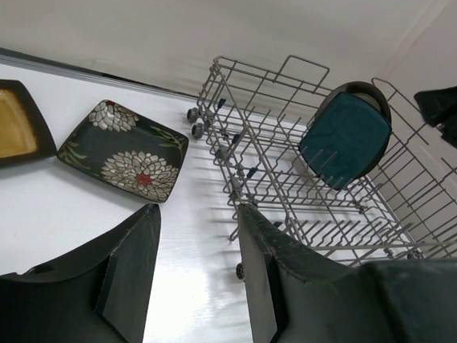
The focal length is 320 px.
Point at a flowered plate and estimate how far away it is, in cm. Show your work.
Pixel: (119, 147)
Opposite edges: (77, 127), (177, 174)
Size in the image = √((177 − 77)² + (174 − 127)²) = 110 px
Real size ≈ 19.1 cm
Depth = focal length × real size ÷ size in the image = 320 × 19.1 ÷ 110 = 55.6 cm
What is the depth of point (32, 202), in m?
0.434
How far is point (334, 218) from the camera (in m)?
0.671
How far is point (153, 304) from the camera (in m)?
0.410
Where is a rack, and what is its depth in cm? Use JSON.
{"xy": [418, 209], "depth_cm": 83.2}
